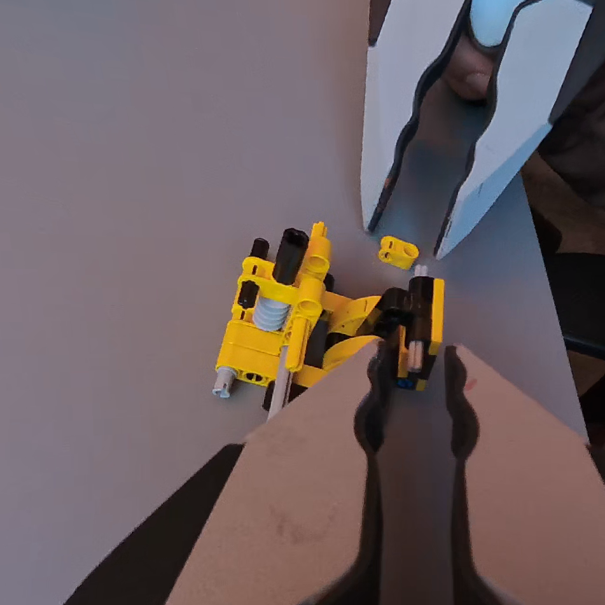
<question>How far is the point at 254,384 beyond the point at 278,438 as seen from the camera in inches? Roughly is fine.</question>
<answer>3in.</answer>
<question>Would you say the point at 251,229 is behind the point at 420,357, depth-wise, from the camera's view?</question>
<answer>Yes.</answer>
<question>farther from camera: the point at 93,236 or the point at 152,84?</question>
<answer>The point at 152,84.</answer>
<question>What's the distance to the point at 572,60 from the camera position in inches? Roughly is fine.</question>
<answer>7in.</answer>
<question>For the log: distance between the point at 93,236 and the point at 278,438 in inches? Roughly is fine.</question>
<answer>5in.</answer>
